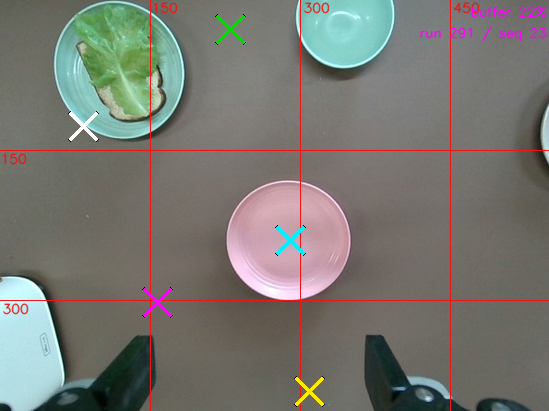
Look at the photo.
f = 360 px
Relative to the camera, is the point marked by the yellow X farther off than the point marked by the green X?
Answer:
Yes
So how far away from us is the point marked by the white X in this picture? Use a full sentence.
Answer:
From where the picture was taken, the point marked by the white X is about 58.6 centimetres away.
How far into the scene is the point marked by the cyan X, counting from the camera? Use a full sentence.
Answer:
In this image, the depth of the point marked by the cyan X is roughly 59.4 centimetres.
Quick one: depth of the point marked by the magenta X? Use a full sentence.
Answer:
The image puts the point marked by the magenta X at a depth of 62.6 centimetres.
